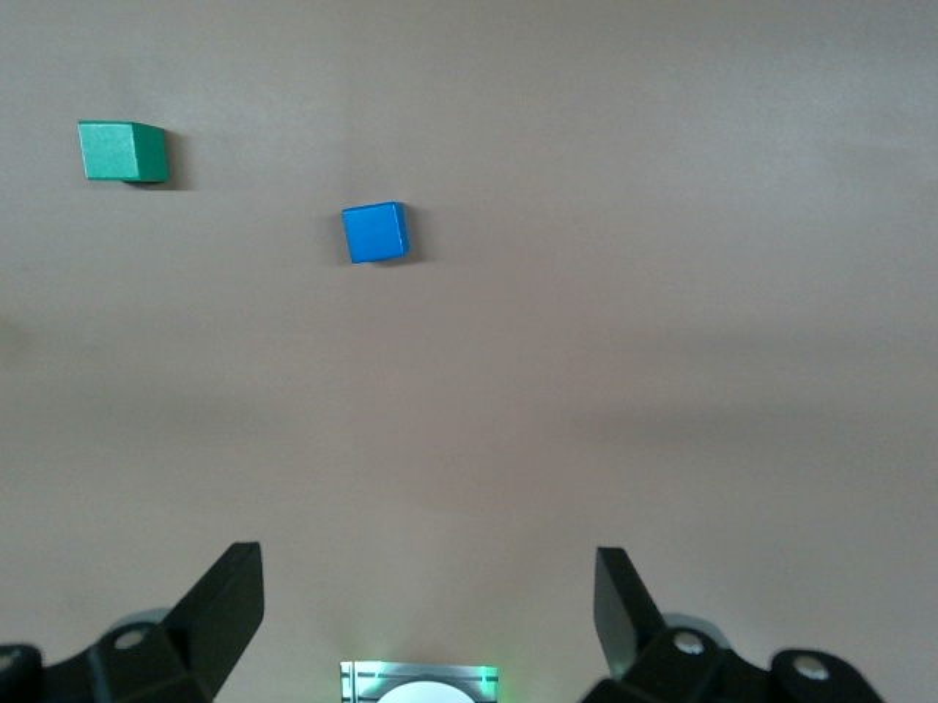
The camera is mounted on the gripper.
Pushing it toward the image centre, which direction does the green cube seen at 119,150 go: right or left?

right

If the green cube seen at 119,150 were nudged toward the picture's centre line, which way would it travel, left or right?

right

